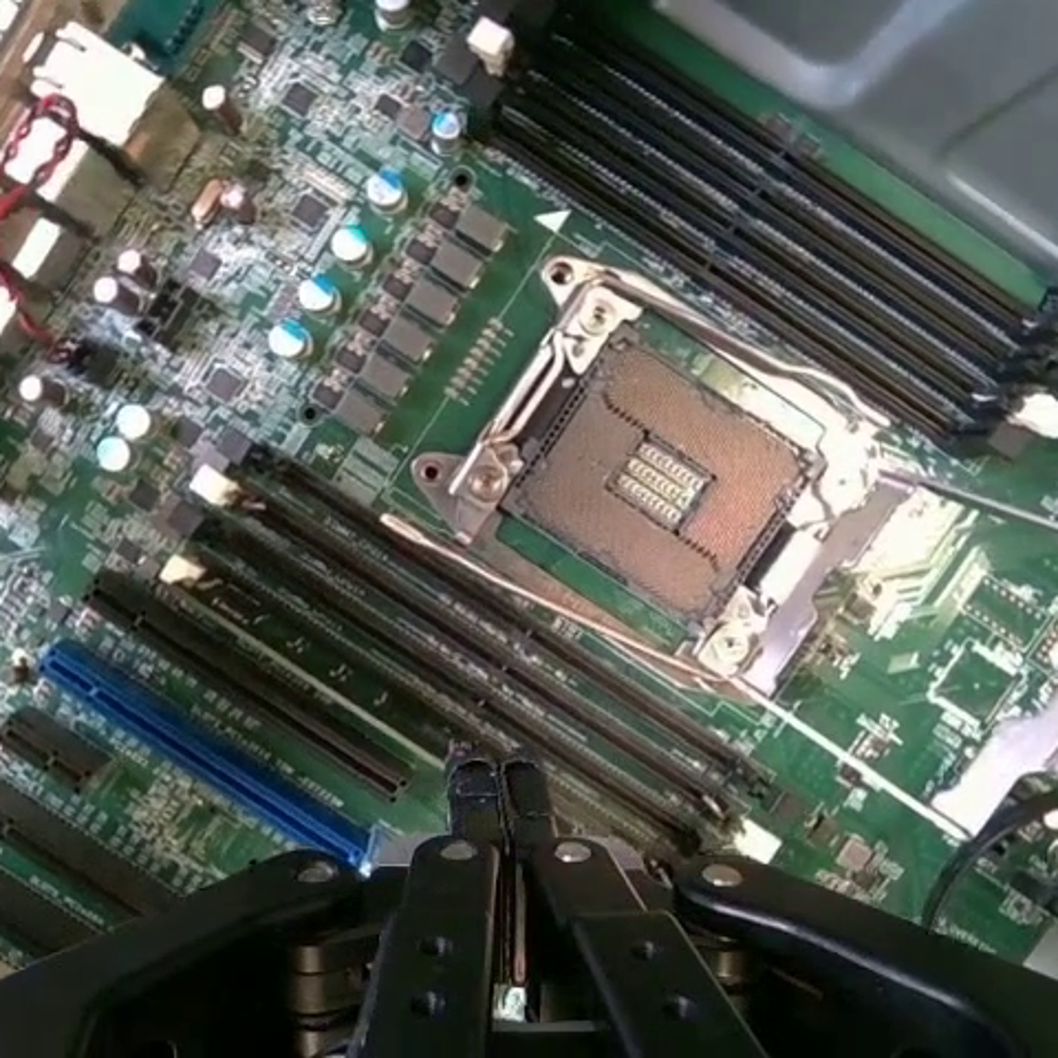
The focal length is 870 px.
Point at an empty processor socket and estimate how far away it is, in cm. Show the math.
Position in the image: (666, 474)
Edge pixels: (561, 415), (763, 546)
Apparent span = √((763 - 561)² + (546 - 415)²) = 241 px
Actual span ≈ 5.7 cm
Distance from the camera = focal length · actual span / apparent span = 870 · 5.7 / 241 = 20.6 cm
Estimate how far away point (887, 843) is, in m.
0.213
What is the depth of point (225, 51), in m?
0.207
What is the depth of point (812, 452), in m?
0.204
